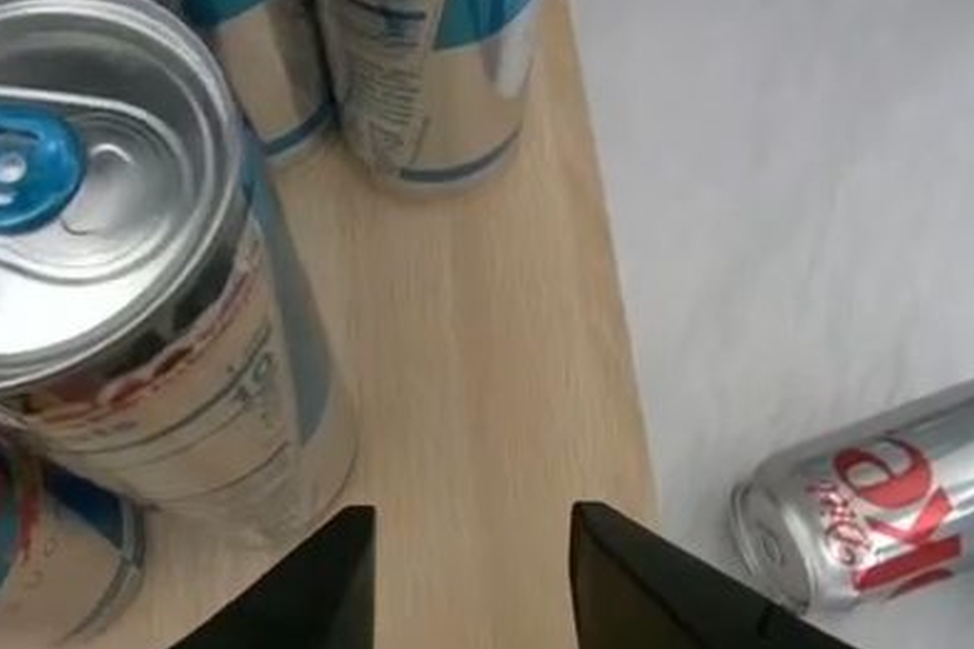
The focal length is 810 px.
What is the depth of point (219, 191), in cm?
8.6
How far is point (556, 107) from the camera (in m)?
0.238
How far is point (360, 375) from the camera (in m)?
0.219
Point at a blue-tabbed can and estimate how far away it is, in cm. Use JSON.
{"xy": [425, 3], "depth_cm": 15.6}
